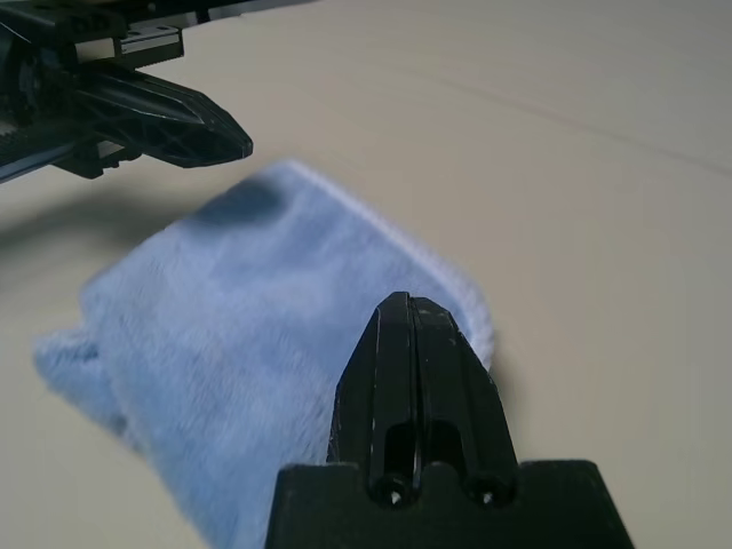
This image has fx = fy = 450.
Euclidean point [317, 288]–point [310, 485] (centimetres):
11
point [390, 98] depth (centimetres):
43
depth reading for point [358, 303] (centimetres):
17
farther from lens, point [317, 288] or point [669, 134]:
point [669, 134]
